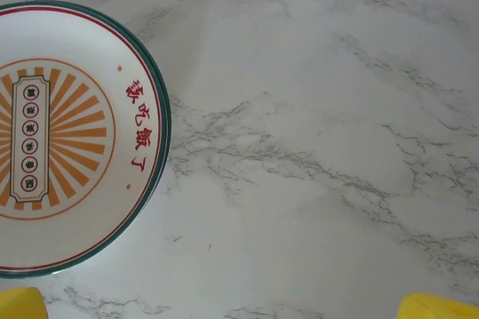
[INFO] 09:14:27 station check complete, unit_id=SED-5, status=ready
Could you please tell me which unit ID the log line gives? The unit ID is SED-5.
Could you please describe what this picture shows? A white plate with a green rim, red Chinese characters and an orange sunburst design sits partly in view on a white marble-patterned surface, with yellow gripper tips at the bottom corners.
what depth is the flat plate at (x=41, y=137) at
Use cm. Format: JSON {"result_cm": 25.9}
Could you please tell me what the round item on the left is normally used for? Serving or holding food.
